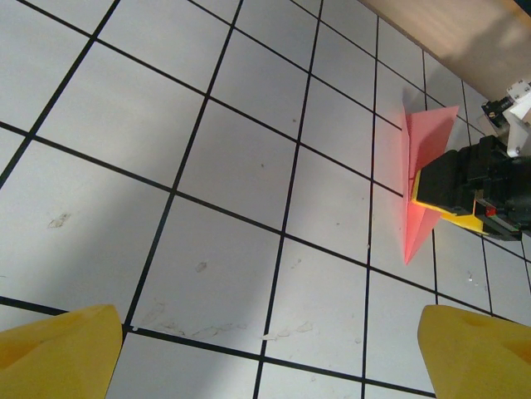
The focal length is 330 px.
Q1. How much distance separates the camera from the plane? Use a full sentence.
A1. From where the picture was taken, the plane is about 39.0 centimetres away.

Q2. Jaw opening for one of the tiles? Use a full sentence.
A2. The breadth of the tiles is about 9.3 centimetres.

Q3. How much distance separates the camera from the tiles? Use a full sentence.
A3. From the viewpoint of this photo, the tiles are 24.3 centimetres away.

